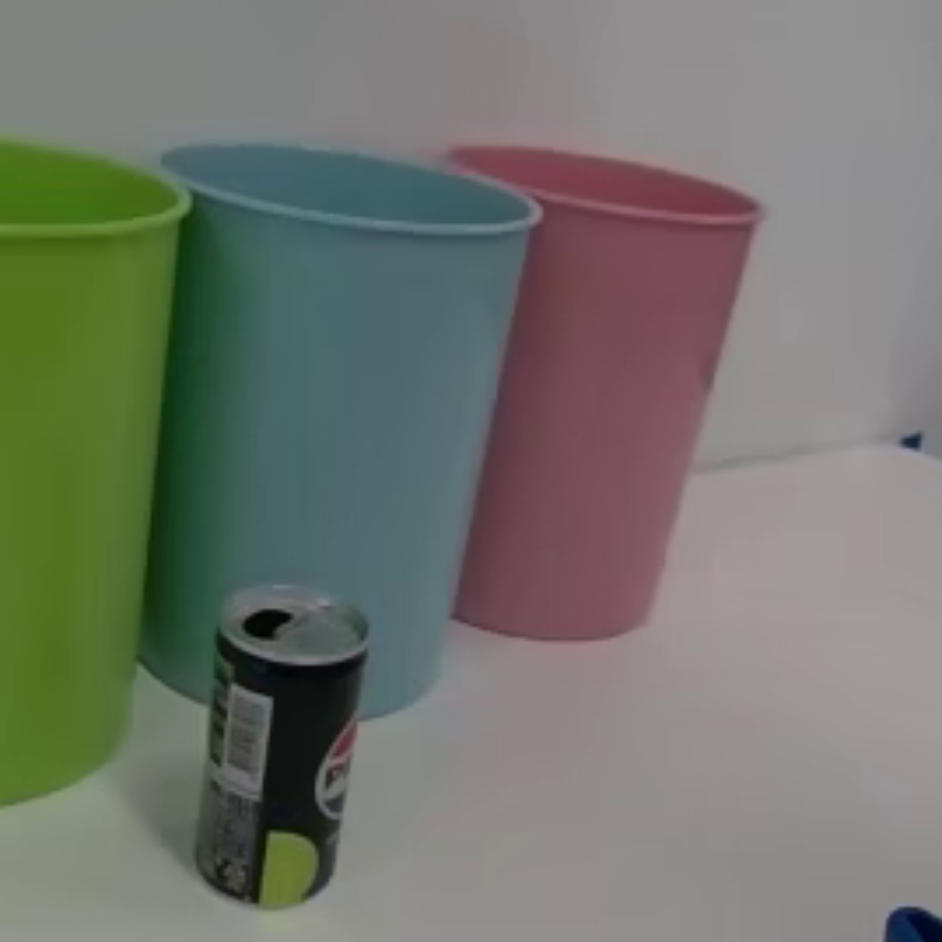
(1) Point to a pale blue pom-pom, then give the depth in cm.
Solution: No pale blue pom-pom visible.
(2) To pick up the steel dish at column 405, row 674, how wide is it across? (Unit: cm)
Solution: Not in frame.
(3) Give a pixel on a can, and its distance along the optical axis in cm.
Solution: column 288, row 751, 45.9cm
